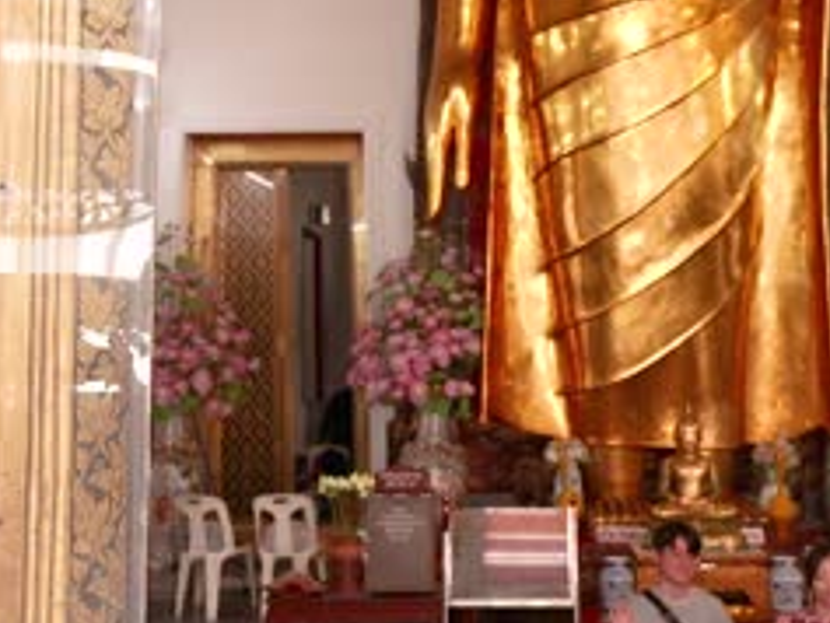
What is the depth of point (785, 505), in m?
5.54
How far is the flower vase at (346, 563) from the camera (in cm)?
487.5
